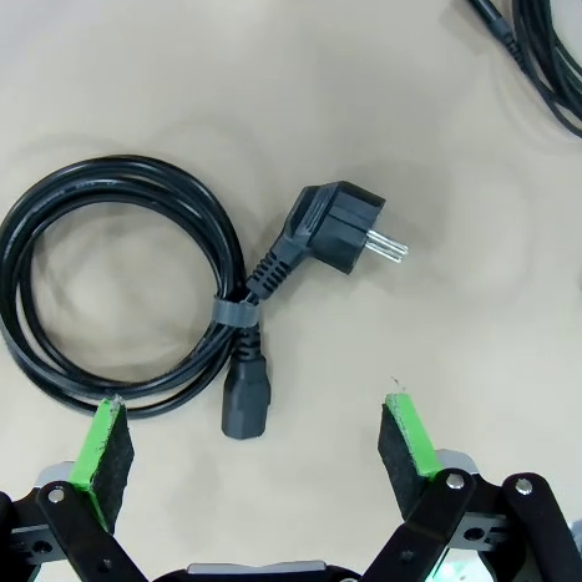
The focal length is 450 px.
Now find how far the angled plug at column 345, row 227 is from the block connector at column 242, row 406.
1) 9.8 centimeters 2) 4.9 centimeters
Answer:
1
Can you see whether the angled plug or the block connector is farther from the camera?
1) the block connector 2) the angled plug
Answer:
1
From this photo, how wide is the block connector?
1) 3.5 centimeters 2) 2.1 centimeters 3) 5.8 centimeters
Answer:
2
